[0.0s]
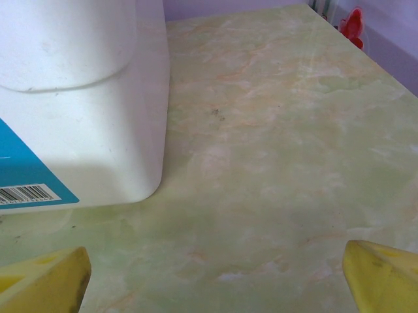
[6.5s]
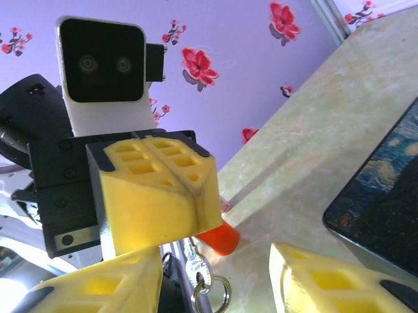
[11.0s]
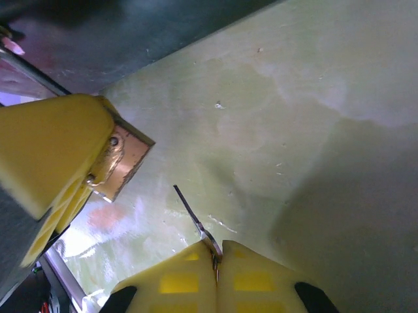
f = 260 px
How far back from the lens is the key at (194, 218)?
That's 11.5cm.

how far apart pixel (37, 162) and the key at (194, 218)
roughly 6.6cm

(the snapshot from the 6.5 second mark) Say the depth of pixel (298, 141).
Approximately 51.6cm.

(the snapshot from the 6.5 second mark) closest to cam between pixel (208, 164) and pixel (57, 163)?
Going with pixel (208, 164).

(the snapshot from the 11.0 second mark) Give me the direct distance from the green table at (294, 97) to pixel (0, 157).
Approximately 8.5cm.

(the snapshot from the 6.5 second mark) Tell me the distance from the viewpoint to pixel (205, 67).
Roughly 69.0cm from the viewpoint.

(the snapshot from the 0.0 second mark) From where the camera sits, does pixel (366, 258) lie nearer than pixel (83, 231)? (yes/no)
Yes

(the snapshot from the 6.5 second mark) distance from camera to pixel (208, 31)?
Looks like 67.3cm.

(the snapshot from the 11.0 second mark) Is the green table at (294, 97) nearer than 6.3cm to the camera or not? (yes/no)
No

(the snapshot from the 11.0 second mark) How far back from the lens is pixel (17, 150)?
It's about 6.9cm away.

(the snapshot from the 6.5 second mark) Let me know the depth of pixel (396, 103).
The depth is 39.0cm.

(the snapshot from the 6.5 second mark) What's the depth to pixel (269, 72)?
Roughly 73.8cm from the viewpoint.

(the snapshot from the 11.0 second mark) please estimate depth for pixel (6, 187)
Its depth is about 6.6cm.

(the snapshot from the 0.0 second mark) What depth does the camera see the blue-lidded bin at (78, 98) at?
About 9.7cm from the camera.

